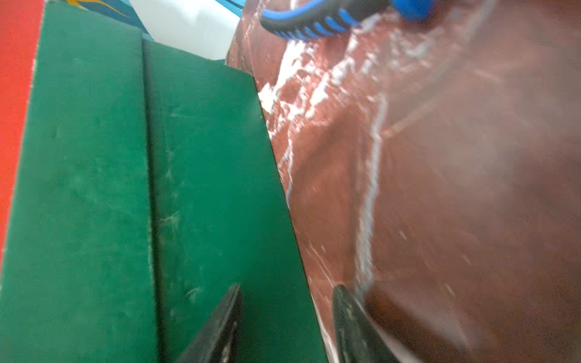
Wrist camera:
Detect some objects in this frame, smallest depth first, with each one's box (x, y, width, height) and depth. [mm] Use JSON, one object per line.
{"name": "blue black handled tool", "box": [260, 0, 175, 40], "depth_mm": 97}
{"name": "white plastic object", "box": [130, 0, 109, 60], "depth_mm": 233}

